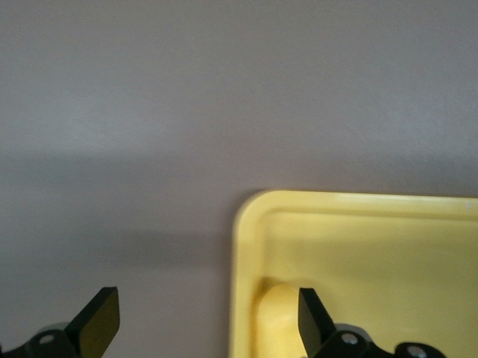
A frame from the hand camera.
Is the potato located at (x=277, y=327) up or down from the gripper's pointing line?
down
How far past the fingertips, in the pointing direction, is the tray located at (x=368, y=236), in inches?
approx. 4.7 in
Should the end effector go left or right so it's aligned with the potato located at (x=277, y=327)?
right
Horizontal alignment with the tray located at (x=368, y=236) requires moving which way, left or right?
right
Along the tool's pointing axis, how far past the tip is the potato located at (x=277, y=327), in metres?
approx. 0.081 m
